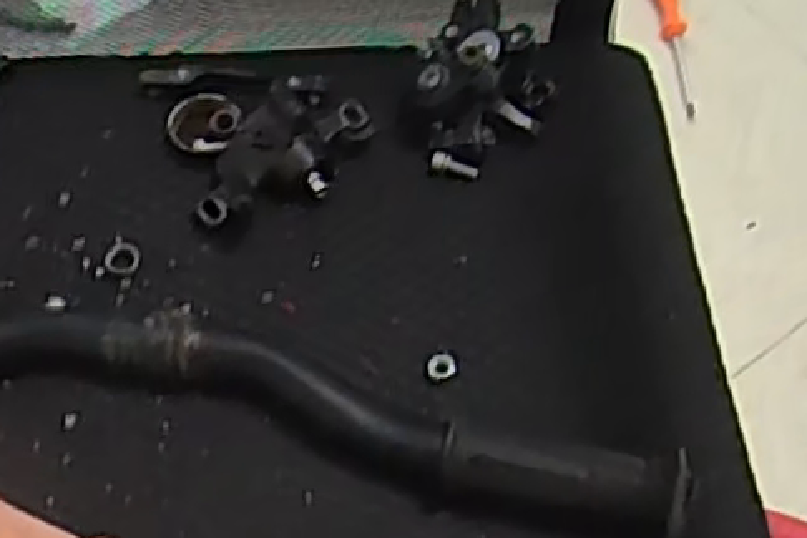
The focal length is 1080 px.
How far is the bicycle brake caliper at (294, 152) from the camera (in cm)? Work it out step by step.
Edge pixels: (324, 80), (208, 228)
True size ~ 8.0 cm
Apparent size = sqrt((324 - 208)**2 + (228 - 80)**2) = 188 px
Depth = focal length * true size / apparent size = 1080 * 8.0 / 188 = 46.0 cm
